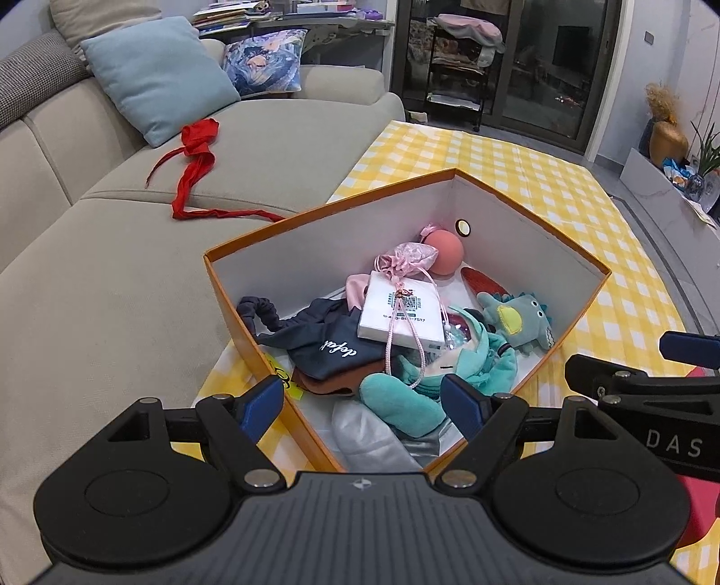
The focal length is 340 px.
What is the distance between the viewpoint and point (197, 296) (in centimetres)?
34.4

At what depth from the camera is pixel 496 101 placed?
1.997 m

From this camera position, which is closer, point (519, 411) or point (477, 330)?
point (519, 411)

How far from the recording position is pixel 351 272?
0.349m

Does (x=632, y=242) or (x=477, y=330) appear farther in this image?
(x=632, y=242)

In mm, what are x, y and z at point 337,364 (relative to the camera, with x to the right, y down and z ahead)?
(-18, 49, 250)

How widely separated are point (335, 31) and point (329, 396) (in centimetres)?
143.8

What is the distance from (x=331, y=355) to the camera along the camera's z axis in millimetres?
256

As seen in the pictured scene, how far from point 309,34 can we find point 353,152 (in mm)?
967

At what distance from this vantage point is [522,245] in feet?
1.061

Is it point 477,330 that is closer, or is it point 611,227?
point 477,330

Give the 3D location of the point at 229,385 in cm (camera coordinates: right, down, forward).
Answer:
(-11.7, 7.6, 27.6)

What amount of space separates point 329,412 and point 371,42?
240.5cm

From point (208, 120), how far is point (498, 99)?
217.5 cm

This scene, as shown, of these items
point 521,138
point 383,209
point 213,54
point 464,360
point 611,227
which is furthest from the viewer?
point 521,138

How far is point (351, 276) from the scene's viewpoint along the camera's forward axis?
33.2 centimetres

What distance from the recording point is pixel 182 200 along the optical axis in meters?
0.449

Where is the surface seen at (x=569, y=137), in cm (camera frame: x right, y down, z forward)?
(165.4, -127.7, 205.1)

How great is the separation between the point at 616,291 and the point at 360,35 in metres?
1.804

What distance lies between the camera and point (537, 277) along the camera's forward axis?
12.70 inches

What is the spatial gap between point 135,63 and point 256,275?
79.7 centimetres

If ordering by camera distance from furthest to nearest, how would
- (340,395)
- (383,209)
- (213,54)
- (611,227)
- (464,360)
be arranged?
(213,54)
(611,227)
(383,209)
(464,360)
(340,395)

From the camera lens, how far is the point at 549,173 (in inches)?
25.80
